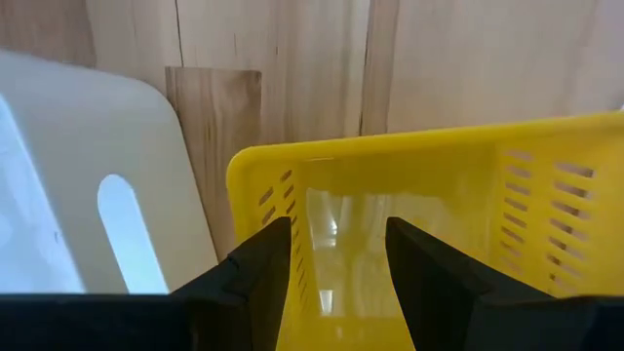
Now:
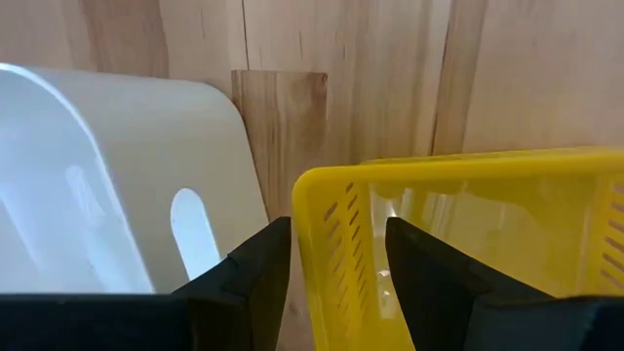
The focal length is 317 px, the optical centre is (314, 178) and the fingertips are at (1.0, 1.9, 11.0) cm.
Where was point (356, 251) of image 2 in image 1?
[294, 242]
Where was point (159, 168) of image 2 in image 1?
[86, 153]
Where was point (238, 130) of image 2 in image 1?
[173, 125]
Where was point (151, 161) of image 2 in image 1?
[77, 145]
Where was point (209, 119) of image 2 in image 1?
[141, 111]
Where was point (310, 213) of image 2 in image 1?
[244, 194]
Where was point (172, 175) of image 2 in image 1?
[100, 162]
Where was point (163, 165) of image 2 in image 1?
[91, 150]
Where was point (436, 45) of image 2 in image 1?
[358, 47]
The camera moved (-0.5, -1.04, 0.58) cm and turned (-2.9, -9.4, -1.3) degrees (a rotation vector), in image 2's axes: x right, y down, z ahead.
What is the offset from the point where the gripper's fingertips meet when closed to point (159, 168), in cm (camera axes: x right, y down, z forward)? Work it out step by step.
Same point in image 1: (86, 153)
Lens distortion: small
With the camera's turn undone = (86, 153) rotated by (2.9, 9.4, 1.3) degrees = (157, 136)
Parallax in y = 136 - 168 = -32 px
Pixels from centre = 136 - 178 = -42 px
Depth = (focal length * move down - pixels from centre * move ahead) / parallax = (317 * (-1.04) - (-42) * 0.58) / (-32) = (-329.68 - (-24.36)) / (-32) = -305.32 / (-32) = 9.5 cm
Right of the camera = (x - centre x) * depth / focal length = (159 - 314) * 9.5 / 317 = -4.6 cm
Down from the camera = (y - centre y) * depth / focal length = (168 - 178) * 9.5 / 317 = -0.3 cm
From the fingertips = (right, down, depth) - fingertips = (-4.6, -0.3, 9.5) - (1.0, 1.9, 11.0) = (-5.6, -2.2, -1.5) cm
Between the fingers? no
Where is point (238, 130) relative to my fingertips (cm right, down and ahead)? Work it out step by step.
Same point in image 1: (173, 125)
Lens distortion: small
With the camera's turn undone = (173, 125) rotated by (2.9, 9.4, 1.3) degrees = (232, 109)
Parallax in y = 109 - 130 = -21 px
Pixels from centre = 109 - 178 = -69 px
Depth = (focal length * move down - pixels from centre * move ahead) / parallax = (317 * (-1.04) - (-69) * 0.58) / (-21) = (-329.68 - (-40.02)) / (-21) = -289.66 / (-21) = 13.8 cm
Right of the camera = (x - centre x) * depth / focal length = (238 - 314) * 13.8 / 317 = -3.3 cm
Down from the camera = (y - centre y) * depth / focal length = (130 - 178) * 13.8 / 317 = -2.1 cm
From the fingertips = (right, down, depth) - fingertips = (-3.3, -2.1, 13.8) - (1.0, 1.9, 11.0) = (-4.3, -4.0, 2.8) cm
Between the fingers? no
